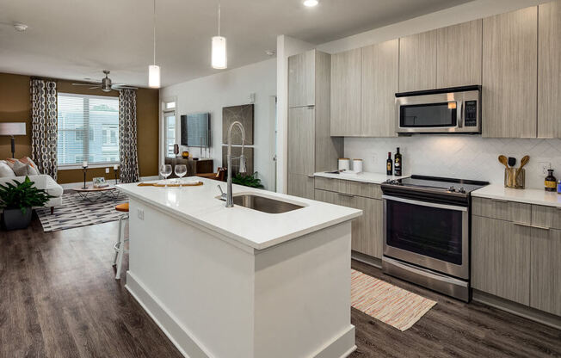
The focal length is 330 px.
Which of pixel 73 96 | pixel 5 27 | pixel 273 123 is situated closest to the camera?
pixel 5 27

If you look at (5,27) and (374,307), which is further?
(5,27)

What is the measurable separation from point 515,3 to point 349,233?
262 centimetres

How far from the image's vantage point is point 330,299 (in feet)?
6.45

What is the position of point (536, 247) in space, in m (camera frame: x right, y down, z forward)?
(1.81, 0.48, 2.36)

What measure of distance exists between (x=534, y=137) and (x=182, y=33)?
3939 millimetres

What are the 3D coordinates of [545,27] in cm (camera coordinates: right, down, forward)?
(198, -113, 249)

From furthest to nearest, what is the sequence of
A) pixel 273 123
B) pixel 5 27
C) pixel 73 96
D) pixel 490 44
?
pixel 73 96
pixel 273 123
pixel 5 27
pixel 490 44

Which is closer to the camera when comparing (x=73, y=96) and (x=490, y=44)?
(x=490, y=44)

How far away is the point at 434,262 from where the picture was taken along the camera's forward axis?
9.50 feet

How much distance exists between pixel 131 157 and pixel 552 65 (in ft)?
28.6

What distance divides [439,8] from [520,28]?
0.95 metres

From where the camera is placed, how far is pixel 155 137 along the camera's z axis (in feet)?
30.6

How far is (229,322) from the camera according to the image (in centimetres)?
173

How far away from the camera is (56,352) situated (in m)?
2.07

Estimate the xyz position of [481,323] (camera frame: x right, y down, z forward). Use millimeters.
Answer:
(1453, 1042, 2414)

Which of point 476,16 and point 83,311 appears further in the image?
point 476,16

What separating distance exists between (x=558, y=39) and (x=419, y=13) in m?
1.38

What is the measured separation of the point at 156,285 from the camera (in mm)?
2492

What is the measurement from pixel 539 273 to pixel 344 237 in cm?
152

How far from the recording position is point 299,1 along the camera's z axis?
3.21 metres

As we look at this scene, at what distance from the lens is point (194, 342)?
200 centimetres

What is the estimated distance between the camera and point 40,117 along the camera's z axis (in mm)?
7496
